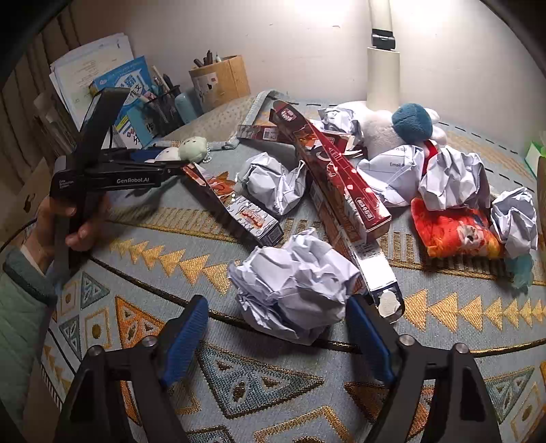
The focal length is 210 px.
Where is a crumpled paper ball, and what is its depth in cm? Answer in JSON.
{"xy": [293, 293], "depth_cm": 8.5}
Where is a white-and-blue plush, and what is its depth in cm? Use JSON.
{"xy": [410, 126], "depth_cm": 12.7}
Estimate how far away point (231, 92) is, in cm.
26.9
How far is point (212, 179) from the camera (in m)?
0.190
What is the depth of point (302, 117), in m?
0.163
